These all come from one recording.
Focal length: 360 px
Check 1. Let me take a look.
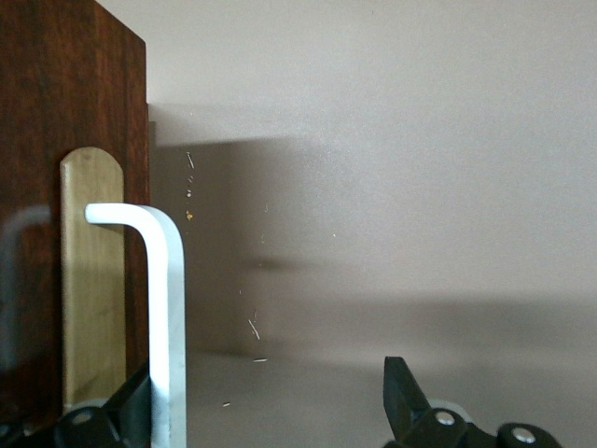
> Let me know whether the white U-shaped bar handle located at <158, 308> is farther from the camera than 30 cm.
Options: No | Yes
No
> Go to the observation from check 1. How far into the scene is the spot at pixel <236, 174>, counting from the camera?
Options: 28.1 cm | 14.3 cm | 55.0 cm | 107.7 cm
28.1 cm
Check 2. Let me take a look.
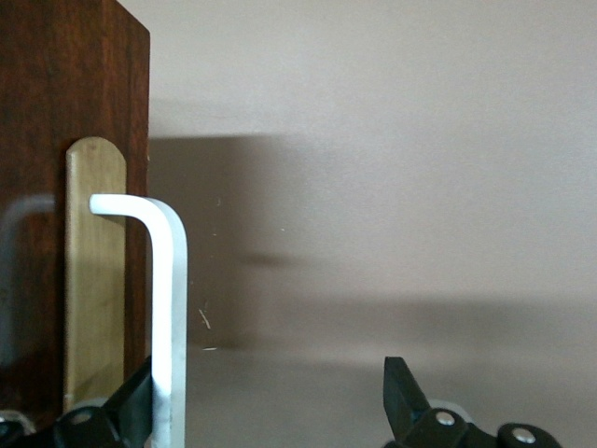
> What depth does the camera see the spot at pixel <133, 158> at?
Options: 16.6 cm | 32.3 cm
16.6 cm
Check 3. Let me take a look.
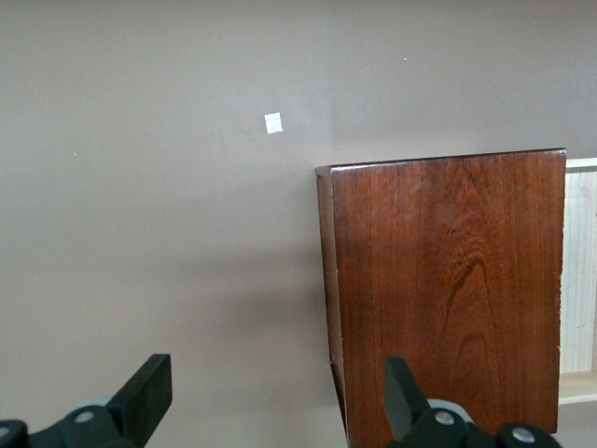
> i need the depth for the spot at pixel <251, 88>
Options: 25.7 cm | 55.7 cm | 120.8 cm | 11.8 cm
55.7 cm
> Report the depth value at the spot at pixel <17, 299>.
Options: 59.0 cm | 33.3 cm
59.0 cm
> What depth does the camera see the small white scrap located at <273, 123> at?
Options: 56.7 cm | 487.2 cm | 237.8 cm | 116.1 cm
56.7 cm
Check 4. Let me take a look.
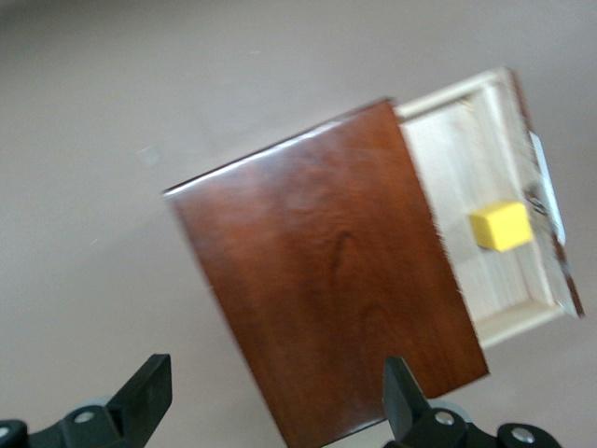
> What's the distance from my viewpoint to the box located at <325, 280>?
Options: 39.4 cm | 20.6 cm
39.4 cm
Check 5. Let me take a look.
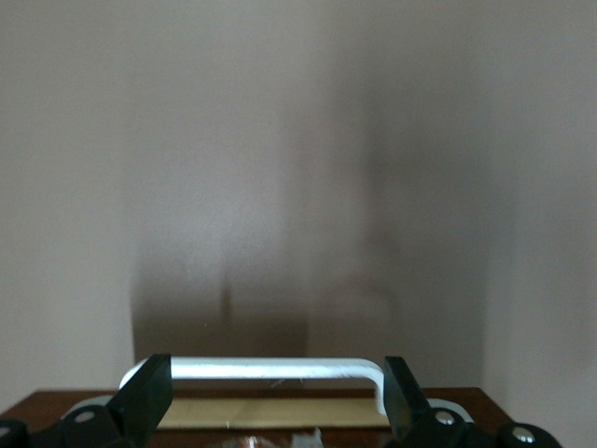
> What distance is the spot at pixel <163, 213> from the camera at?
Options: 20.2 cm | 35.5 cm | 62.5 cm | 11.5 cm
35.5 cm
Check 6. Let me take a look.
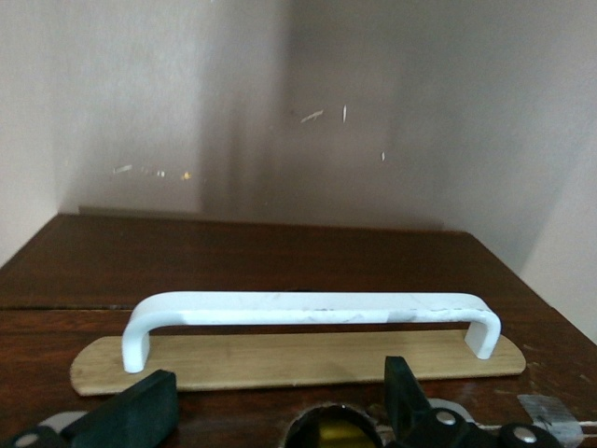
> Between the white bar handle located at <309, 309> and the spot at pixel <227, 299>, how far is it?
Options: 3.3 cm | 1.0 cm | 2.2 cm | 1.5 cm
3.3 cm
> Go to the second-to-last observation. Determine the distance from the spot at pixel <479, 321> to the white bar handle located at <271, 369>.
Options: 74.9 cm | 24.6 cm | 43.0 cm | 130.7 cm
24.6 cm
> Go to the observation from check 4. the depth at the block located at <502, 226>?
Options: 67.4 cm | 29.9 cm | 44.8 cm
44.8 cm
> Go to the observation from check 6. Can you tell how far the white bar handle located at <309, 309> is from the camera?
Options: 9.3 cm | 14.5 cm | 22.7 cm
14.5 cm
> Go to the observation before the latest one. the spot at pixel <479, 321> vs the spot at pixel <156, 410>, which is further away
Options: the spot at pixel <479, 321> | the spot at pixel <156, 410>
the spot at pixel <479, 321>
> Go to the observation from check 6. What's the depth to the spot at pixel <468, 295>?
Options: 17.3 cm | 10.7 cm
17.3 cm
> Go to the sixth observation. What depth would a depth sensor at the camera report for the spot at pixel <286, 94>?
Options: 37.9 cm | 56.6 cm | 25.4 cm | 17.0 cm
25.4 cm
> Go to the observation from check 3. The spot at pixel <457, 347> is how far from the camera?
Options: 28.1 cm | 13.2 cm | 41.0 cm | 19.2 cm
41.0 cm
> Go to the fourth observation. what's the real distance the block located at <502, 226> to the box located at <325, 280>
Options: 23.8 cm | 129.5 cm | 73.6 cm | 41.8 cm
23.8 cm
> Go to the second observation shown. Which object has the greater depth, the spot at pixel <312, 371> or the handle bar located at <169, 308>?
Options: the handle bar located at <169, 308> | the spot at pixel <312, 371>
the spot at pixel <312, 371>
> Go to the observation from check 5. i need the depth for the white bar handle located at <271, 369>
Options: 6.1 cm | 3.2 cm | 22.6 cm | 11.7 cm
22.6 cm
